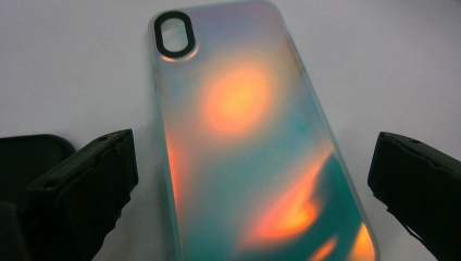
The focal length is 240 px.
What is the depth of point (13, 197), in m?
0.085
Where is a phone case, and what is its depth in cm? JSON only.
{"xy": [264, 206], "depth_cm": 10.0}
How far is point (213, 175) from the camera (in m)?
0.104
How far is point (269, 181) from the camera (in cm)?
10.4
